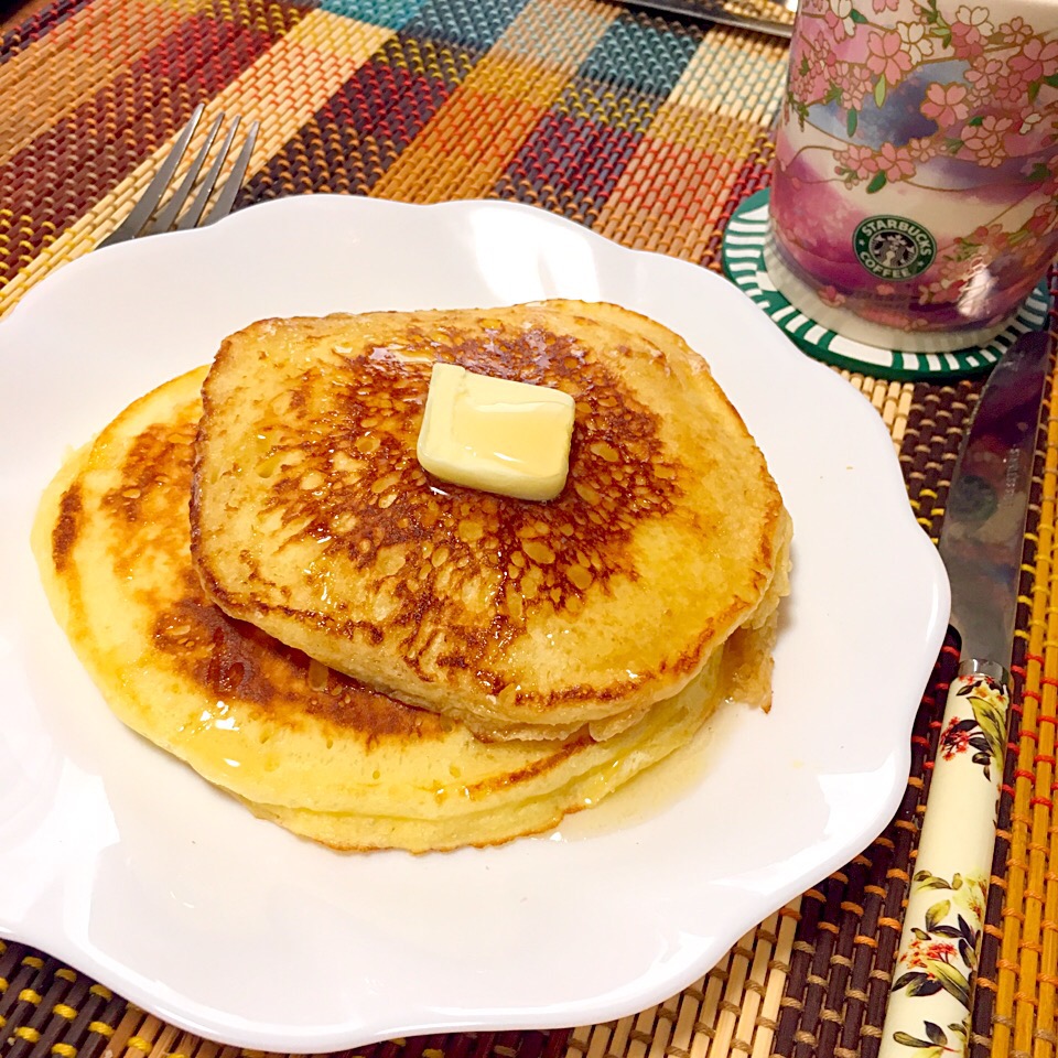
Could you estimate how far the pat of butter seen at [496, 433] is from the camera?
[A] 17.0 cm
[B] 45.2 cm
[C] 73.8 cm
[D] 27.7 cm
[D]
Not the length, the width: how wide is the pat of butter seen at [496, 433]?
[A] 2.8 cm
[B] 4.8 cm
[A]
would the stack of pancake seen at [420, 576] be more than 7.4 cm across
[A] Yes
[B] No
[A]
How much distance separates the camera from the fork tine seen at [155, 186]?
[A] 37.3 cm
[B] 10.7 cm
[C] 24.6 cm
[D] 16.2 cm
[A]
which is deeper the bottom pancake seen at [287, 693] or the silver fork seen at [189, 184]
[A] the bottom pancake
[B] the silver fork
[B]
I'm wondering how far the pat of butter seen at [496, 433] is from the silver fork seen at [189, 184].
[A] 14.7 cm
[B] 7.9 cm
[A]
